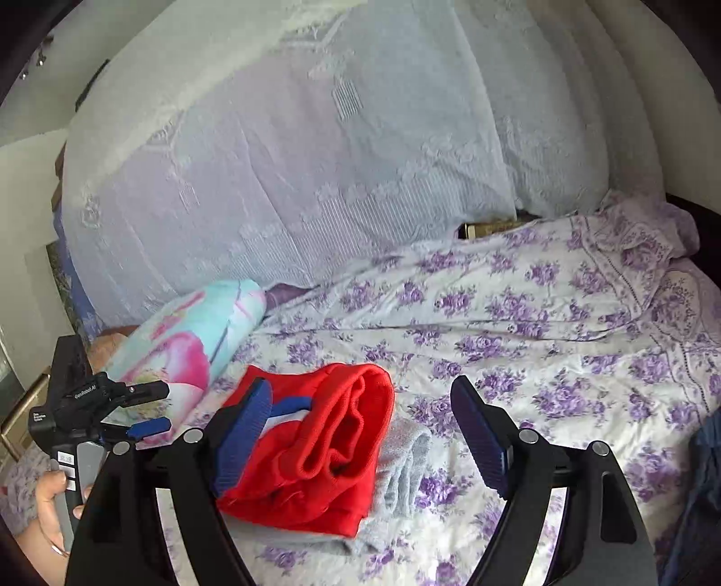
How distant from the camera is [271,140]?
47.4cm

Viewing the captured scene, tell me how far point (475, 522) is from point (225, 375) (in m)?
0.494

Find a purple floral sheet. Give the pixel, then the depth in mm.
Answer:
(541, 316), 341 mm

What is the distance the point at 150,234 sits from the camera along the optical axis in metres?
0.607

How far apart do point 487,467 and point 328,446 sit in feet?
0.379

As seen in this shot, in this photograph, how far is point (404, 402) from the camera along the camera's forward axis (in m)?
0.328

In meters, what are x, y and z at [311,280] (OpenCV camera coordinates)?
(-0.113, -0.062, 0.618)

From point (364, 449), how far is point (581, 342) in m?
0.322

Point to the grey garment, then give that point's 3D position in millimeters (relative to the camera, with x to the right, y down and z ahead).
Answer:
(406,469), at (35, 128, 192)

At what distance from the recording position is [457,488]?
8.34 inches

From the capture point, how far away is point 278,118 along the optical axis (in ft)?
1.470

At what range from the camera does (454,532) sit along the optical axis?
173mm

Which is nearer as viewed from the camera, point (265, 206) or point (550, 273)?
point (550, 273)

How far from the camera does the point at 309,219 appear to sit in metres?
0.540

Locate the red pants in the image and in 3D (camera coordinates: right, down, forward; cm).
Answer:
[325, 442], at (-2.3, 8.4, 15.9)

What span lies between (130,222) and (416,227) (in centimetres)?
80.8

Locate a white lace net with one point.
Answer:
(293, 158)

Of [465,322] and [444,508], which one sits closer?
[444,508]

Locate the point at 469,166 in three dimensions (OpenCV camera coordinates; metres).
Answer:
(0.176, -0.231, 0.389)

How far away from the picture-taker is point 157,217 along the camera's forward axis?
1.909 feet

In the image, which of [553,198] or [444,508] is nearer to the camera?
[444,508]
